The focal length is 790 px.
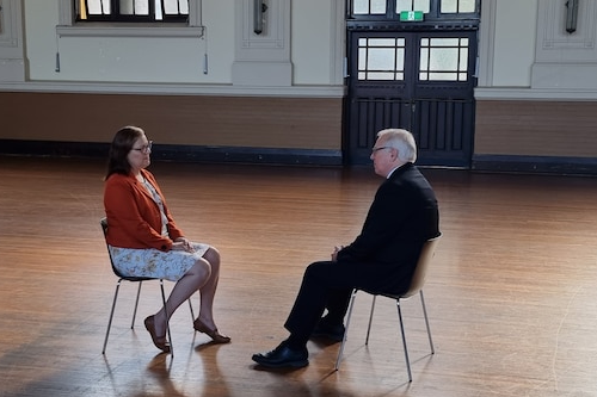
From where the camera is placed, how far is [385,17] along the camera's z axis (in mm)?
11426

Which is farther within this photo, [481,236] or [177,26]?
[177,26]

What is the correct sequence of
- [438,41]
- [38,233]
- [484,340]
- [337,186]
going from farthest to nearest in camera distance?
[438,41] > [337,186] > [38,233] > [484,340]

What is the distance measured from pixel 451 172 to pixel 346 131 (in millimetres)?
1686

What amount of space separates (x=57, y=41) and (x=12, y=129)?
1.62 m

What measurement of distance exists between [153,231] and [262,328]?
0.92m

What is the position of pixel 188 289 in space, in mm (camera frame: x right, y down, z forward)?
(-550, 451, 3948)

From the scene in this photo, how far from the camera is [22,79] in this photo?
492 inches

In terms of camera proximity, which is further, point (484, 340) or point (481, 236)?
point (481, 236)

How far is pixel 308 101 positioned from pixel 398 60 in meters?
1.43

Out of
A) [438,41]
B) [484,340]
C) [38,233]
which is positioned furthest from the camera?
[438,41]

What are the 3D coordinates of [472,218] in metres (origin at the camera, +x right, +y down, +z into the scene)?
(1.67, 0.19, 7.64)

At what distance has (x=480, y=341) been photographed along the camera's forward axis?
169 inches

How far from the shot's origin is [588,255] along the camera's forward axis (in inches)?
245

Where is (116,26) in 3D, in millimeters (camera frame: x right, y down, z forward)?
(-2797, -2641, 12135)

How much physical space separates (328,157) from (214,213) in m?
4.17

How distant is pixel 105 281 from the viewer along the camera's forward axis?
5.37 m

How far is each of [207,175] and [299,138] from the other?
1.84m

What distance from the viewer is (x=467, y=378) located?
12.4ft

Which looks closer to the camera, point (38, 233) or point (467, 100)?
point (38, 233)

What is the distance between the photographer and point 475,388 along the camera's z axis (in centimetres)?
367

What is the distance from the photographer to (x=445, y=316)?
4.71 m

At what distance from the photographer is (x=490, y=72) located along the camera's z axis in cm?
1109
